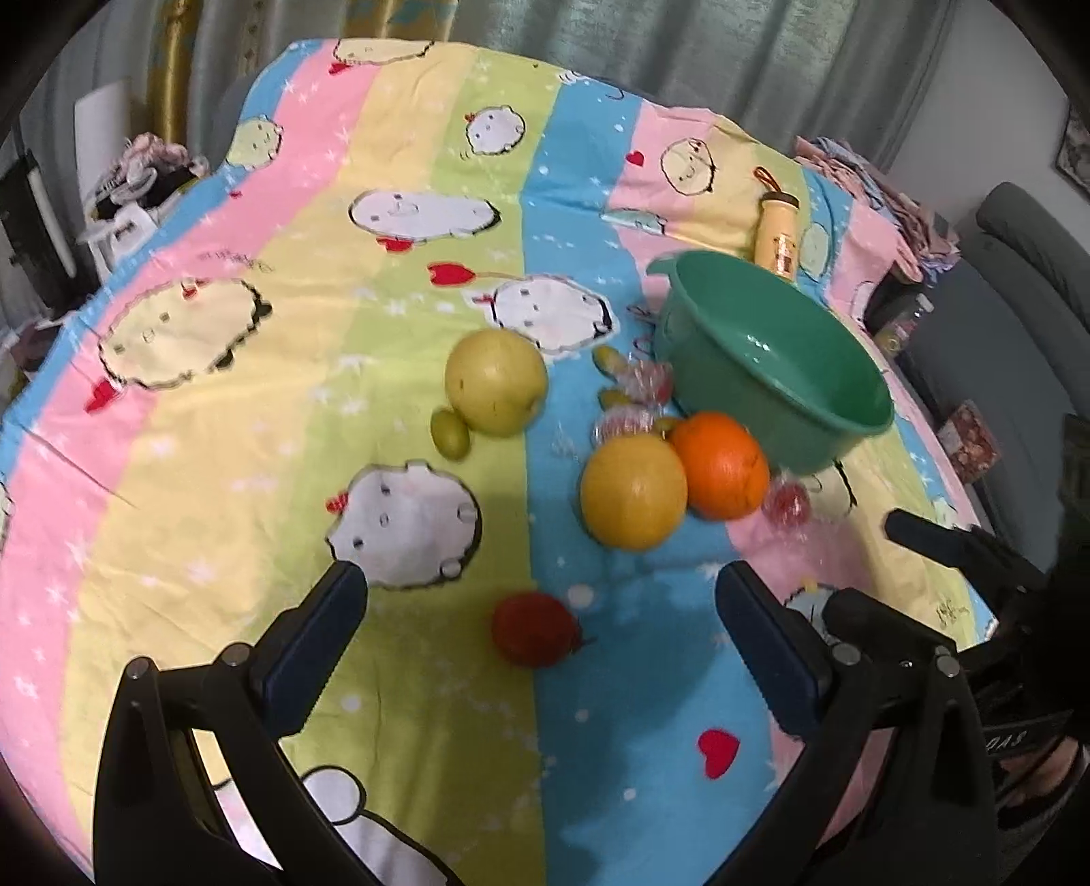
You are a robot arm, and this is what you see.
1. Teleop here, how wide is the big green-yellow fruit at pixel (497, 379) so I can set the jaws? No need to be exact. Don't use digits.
fifty-four millimetres
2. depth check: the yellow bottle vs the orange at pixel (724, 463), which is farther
the yellow bottle
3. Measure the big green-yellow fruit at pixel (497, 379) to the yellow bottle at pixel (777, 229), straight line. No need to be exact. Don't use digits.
five hundred forty-seven millimetres
